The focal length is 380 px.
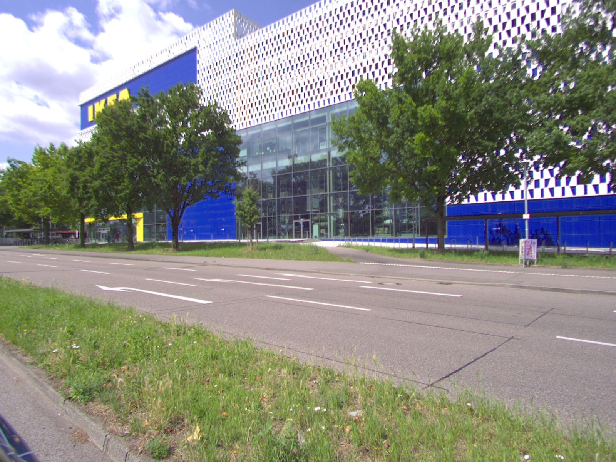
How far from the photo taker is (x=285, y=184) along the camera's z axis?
66852 millimetres

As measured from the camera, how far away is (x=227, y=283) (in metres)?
12.4

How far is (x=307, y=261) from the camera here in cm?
2222

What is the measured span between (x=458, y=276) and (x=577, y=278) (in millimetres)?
3766

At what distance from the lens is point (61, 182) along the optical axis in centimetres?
4310

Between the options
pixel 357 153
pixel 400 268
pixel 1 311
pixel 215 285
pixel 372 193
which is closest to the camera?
pixel 1 311

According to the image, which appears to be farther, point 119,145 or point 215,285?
point 119,145

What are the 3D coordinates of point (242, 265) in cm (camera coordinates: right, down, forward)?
(-360, 187, 2110)

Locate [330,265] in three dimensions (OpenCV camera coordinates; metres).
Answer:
(1.16, 1.72, 19.64)

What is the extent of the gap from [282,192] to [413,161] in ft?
135

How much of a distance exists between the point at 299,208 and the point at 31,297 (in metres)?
55.3

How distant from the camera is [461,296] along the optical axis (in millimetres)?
9817

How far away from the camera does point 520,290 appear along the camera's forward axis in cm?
1176

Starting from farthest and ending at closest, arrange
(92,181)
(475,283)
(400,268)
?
(92,181) > (400,268) > (475,283)

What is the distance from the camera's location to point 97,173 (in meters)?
36.6

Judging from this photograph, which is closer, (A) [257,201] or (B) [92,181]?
(A) [257,201]

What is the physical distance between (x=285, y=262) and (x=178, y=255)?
11.9 m

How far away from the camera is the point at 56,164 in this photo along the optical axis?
46.8 m

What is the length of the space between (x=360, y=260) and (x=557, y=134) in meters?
10.9

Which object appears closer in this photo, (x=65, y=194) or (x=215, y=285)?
(x=215, y=285)

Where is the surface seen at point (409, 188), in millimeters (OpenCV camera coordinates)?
(7831, -3158, 29940)

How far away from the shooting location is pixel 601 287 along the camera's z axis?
37.6ft

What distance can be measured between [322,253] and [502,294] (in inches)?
644
